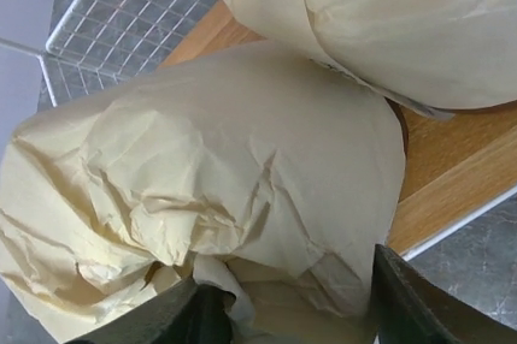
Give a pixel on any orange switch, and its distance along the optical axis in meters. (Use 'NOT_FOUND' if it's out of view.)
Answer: NOT_FOUND
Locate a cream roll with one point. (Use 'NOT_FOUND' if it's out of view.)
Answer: <205, 178>
